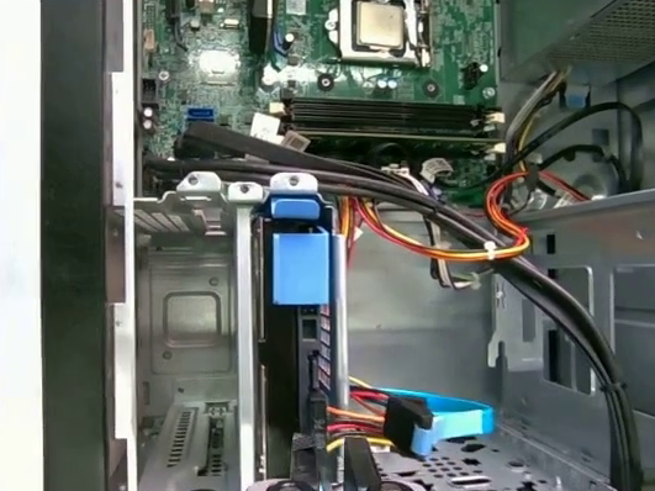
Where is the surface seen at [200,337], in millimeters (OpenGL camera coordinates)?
(-84, -61, -317)

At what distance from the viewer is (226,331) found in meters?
0.320

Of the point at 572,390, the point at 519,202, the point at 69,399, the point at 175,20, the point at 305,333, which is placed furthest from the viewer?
the point at 519,202

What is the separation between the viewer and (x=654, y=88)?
0.359m

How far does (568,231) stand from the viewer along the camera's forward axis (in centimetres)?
28.6

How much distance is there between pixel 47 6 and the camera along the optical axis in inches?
5.89

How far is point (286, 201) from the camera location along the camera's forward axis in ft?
0.569

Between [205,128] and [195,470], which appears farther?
[205,128]

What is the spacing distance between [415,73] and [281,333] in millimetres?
237

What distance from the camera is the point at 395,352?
1.138 feet

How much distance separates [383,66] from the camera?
1.112 ft

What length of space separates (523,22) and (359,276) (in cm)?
20.6

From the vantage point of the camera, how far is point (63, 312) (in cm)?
14.5

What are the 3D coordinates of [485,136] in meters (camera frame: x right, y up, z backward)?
(0.104, 0.072, -0.331)

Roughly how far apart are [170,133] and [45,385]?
20.0 centimetres

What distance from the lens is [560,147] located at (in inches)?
14.83

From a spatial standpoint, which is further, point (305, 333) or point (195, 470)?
point (195, 470)

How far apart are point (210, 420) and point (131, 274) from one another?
15.1 cm

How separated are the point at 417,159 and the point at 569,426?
186 mm

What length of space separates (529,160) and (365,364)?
186mm

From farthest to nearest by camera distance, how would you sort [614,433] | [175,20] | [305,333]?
[175,20]
[614,433]
[305,333]

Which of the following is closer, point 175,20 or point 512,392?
point 175,20

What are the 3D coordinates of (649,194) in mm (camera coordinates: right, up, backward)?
(145, 23, -226)
